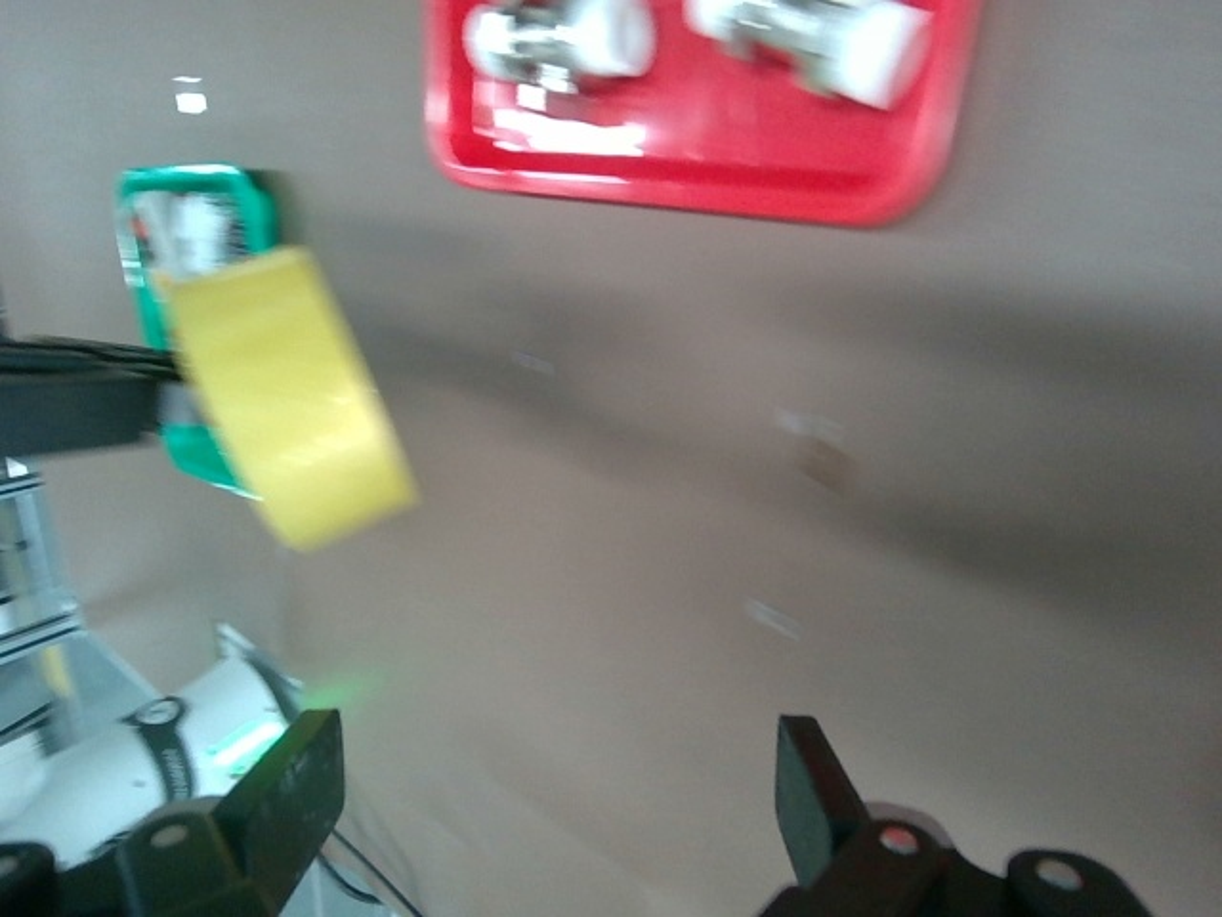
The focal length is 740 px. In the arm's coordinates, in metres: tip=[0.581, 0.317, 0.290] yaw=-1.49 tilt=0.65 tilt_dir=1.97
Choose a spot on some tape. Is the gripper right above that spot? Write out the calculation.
Tape: at (277, 373)
Where the gripper would land: (913, 435)
Error right in the picture ≈ -0.194 m
Error up in the picture ≈ 0.052 m
Picture right, in the arm's axes = (cos(yaw), sin(yaw)) = (cos(-1.49), sin(-1.49)) = (0.081, -0.997)
Picture up, in the arm's axes = (-sin(yaw), cos(yaw)) = (0.997, 0.081)
Move = error right * picture right + error up * picture up = -0.194 * (0.081, -0.997) + 0.052 * (0.997, 0.081) = (0.036, 0.198) m
Goal = tip + move = (0.581, 0.317) + (0.036, 0.198) = (0.617, 0.515) m
Length of the move = sqrt(0.036^2 + 0.198^2) = 0.201 m
Lined up (within 0.02 m)? 0.201 >= 0.02, so no
